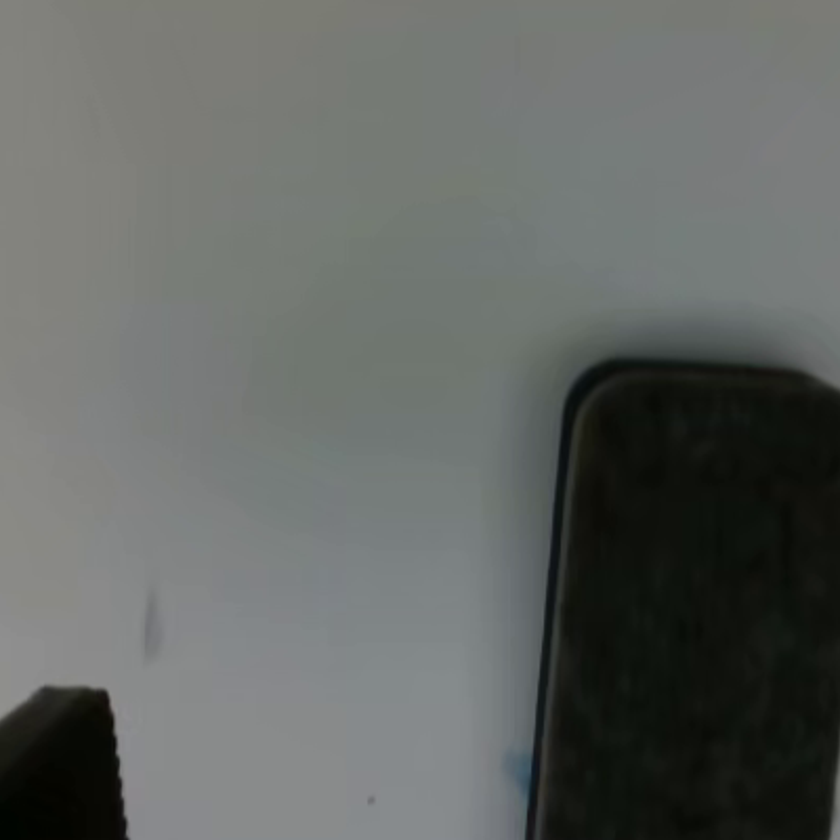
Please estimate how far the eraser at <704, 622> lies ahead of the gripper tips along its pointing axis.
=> The eraser at <704, 622> is 0.079 metres ahead.
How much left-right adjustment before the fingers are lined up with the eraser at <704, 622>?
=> It comes to 0.032 metres right.
